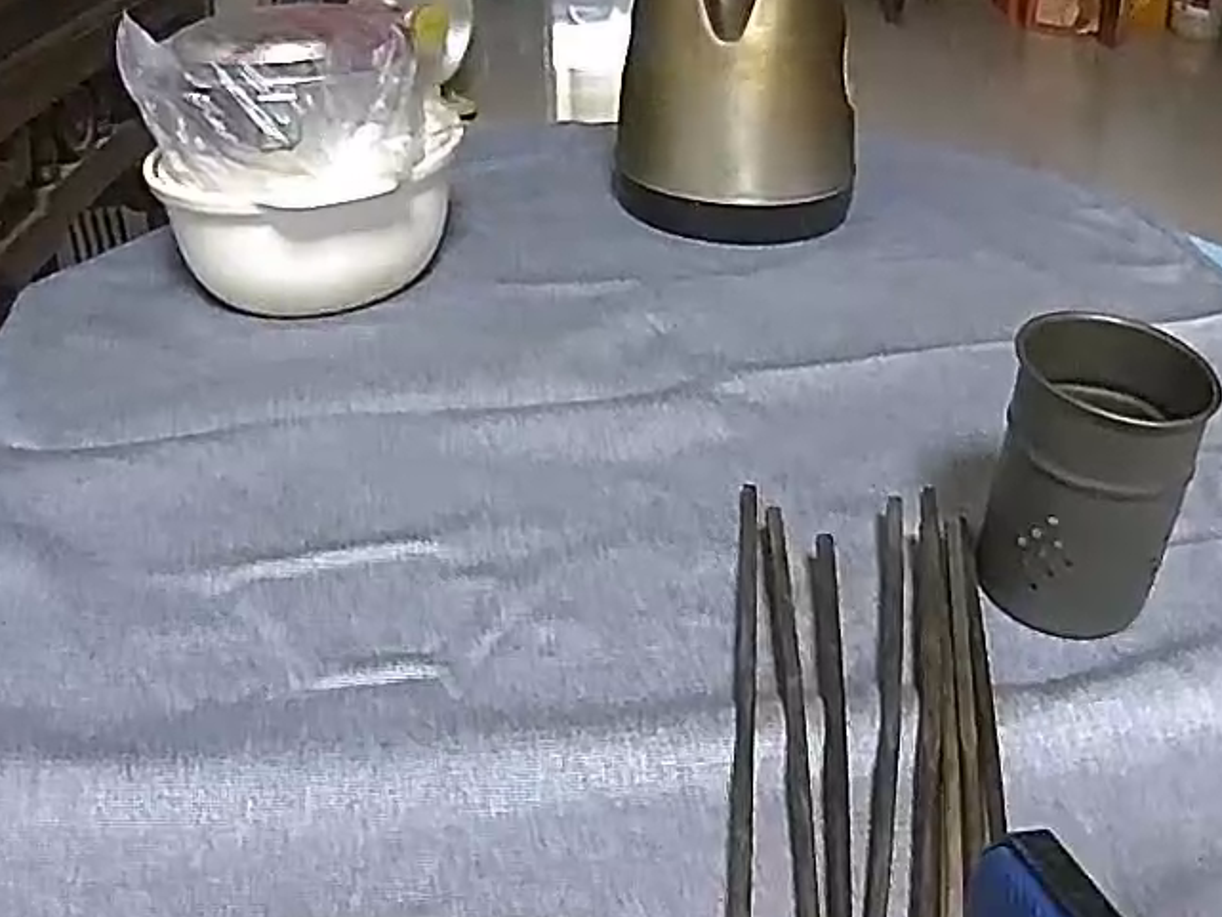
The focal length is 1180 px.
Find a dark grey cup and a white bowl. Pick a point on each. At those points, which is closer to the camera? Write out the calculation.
Dark grey cup: at (1060, 542), depth ≈ 38.1 cm
White bowl: at (330, 258), depth ≈ 60.9 cm
Comparison: 38.1 < 60.9
Closer: dark grey cup
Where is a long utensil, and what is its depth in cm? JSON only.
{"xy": [774, 542], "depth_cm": 45.6}
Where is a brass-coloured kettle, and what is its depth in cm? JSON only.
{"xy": [733, 138], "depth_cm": 65.5}
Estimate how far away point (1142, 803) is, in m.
0.34
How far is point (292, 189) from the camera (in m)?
0.58
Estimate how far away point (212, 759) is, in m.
0.38
